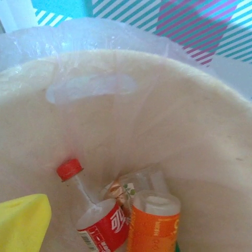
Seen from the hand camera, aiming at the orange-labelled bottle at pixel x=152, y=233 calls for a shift down.
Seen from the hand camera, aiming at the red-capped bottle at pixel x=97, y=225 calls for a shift down.
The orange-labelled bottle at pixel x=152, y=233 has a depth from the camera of 22.2 cm.
